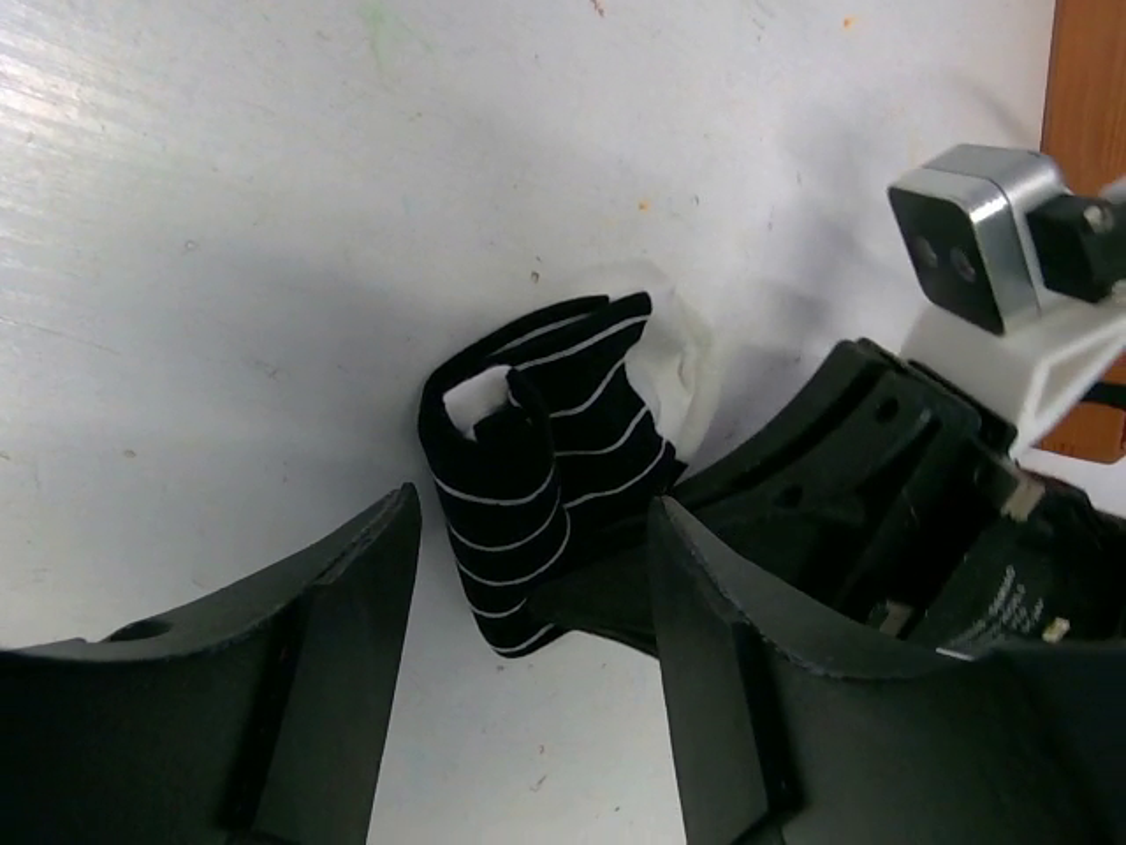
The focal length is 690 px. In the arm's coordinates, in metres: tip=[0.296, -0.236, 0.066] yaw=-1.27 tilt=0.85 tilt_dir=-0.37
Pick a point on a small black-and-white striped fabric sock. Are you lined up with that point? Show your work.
Small black-and-white striped fabric sock: pixel (546, 444)
Spot straight below the gripper: (449, 461)
Offset right in the image ≈ 0.026 m
Offset up in the image ≈ 0.002 m
Image right, in the arm's axes = (cos(yaw), sin(yaw)) = (cos(-1.27), sin(-1.27)) = (0.296, -0.955)
Image up, in the arm's axes = (-sin(yaw), cos(yaw)) = (0.955, 0.296)
Move = offset right × image right + offset up × image up = 0.026 × (0.296, -0.955) + 0.002 × (0.955, 0.296) = (0.010, -0.024) m
New position = tip + move = (0.296, -0.236) + (0.010, -0.024) = (0.306, -0.260) m
Distance to move = √(0.010² + (-0.024)²) = 0.026 m
Lined up (within 0.02 m)? 0.026 ≥ 0.02, so no
